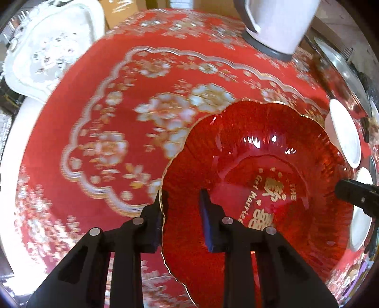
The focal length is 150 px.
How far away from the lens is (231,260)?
0.045 metres

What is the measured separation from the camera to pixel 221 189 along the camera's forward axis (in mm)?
133

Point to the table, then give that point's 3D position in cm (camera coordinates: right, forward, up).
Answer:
(99,132), at (-11.6, 18.0, 3.2)

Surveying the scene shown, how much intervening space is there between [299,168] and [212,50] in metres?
0.247

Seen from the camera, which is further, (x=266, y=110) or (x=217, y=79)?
(x=217, y=79)

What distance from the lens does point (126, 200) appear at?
0.156 meters

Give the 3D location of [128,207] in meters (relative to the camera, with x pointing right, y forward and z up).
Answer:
(-0.063, 0.153, -0.060)

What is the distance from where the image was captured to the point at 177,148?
0.170m

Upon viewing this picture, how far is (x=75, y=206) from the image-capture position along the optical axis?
153 mm

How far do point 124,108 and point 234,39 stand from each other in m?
0.282

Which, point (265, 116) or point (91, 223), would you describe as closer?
point (265, 116)

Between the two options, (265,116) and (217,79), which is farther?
(217,79)

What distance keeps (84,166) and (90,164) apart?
0.48 inches

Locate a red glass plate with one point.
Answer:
[260,165]

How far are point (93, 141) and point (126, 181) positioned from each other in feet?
0.257

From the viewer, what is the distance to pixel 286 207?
12.0 centimetres

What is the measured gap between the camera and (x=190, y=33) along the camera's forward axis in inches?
9.56

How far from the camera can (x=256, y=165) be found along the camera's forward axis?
0.455ft

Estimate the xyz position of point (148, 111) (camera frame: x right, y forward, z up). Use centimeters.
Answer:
(-4.5, 18.5, 5.8)
